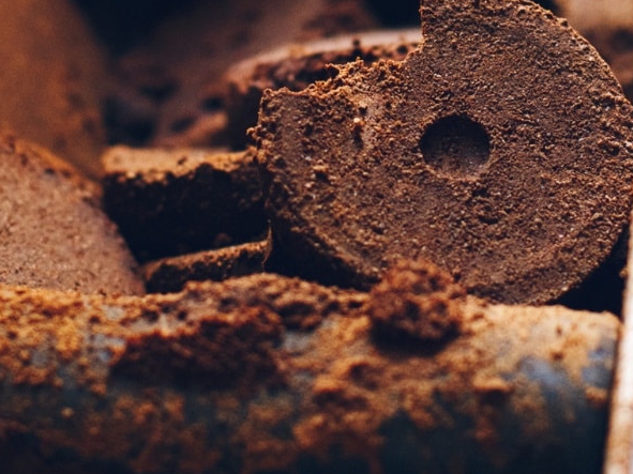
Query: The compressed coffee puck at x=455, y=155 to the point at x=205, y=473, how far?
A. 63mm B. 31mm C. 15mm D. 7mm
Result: A
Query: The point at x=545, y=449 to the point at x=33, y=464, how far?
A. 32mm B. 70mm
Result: B
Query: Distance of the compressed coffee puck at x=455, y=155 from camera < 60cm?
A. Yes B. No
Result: A
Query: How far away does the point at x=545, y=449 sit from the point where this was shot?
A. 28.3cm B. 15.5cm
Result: A
